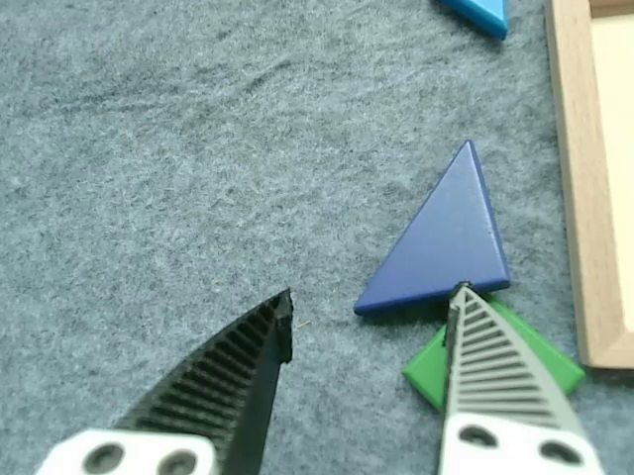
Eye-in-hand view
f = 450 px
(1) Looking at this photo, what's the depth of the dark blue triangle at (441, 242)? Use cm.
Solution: 13.4 cm.
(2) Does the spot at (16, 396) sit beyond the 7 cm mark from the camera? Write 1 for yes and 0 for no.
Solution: 1
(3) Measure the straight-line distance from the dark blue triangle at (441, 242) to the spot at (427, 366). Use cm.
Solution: 3.6 cm
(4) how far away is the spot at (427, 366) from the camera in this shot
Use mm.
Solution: 129 mm, roughly.
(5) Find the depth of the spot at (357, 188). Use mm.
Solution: 155 mm or so.
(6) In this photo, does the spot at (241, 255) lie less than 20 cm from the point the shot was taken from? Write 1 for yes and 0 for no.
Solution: 1
